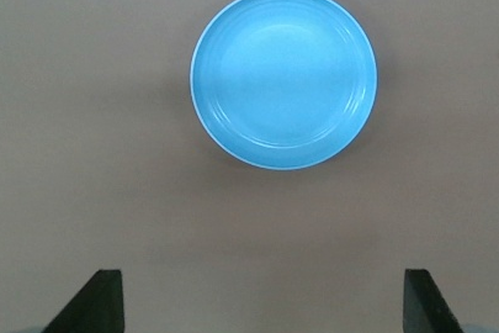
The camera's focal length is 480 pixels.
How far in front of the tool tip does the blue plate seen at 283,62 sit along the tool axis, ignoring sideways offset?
roughly 36.1 centimeters
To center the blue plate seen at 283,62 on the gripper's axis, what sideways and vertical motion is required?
0.2 centimeters to the left, then 7.1 centimeters up
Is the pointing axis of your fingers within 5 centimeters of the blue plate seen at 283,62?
nope
